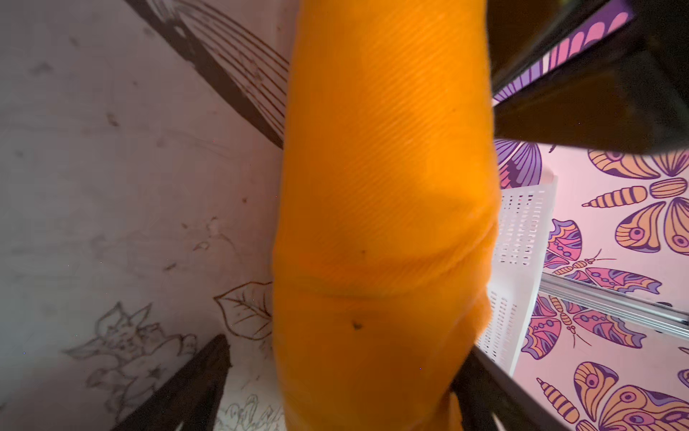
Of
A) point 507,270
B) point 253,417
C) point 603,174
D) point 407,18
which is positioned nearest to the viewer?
point 407,18

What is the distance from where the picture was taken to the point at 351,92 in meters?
0.06

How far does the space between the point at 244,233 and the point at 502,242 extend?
39.8 cm

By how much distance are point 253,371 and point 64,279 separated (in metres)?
0.08

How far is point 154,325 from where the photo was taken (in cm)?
7.5

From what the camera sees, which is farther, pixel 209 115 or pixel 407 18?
pixel 209 115

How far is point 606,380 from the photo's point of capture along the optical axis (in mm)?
470

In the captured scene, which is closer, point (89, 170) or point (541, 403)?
point (89, 170)

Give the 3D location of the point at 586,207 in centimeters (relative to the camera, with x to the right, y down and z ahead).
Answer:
(44.7, -0.8, 43.5)

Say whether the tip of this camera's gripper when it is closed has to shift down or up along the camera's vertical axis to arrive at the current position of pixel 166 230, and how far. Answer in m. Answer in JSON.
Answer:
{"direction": "up", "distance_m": 0.046}

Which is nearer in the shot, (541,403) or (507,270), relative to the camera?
(507,270)

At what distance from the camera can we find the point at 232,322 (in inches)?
3.80

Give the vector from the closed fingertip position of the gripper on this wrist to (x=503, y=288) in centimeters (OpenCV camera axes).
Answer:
(22.8, 4.9, 24.1)

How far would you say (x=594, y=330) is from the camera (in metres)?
0.52

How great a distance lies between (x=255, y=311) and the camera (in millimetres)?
104

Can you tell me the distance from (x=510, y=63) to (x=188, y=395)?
126 millimetres

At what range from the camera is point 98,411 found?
6.9cm

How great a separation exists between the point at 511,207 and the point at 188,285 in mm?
485

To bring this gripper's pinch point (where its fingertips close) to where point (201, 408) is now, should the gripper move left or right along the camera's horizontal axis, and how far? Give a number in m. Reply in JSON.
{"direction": "left", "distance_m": 0.047}

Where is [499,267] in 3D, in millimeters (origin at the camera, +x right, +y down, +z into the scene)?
(228, 74, 343)

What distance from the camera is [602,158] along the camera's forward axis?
375 mm

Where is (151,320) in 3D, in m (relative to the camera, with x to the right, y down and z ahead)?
(-0.058, 0.031, 0.075)

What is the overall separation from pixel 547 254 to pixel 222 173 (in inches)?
28.02

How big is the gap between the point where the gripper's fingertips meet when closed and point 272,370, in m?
0.05

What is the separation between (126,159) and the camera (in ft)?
0.21

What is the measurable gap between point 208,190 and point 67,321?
0.04 m

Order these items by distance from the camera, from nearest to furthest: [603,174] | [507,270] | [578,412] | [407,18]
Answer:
[407,18] < [507,270] < [603,174] < [578,412]
